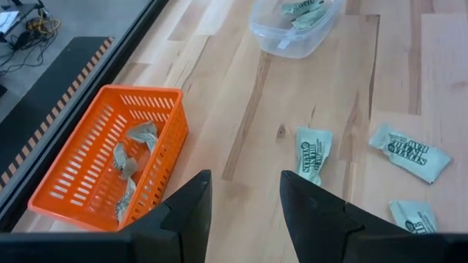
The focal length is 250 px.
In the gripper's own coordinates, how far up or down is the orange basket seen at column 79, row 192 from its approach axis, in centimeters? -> The gripper's vertical error to the orange basket seen at column 79, row 192, expressed in its own frame, is 9.4 cm down.
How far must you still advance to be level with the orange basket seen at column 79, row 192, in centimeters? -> 13.7 cm more.
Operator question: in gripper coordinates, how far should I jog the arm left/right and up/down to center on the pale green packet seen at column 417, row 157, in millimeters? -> Shift 161 mm to the right and 35 mm down.
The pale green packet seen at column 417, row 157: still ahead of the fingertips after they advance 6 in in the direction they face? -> nope
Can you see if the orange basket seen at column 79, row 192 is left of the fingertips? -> yep
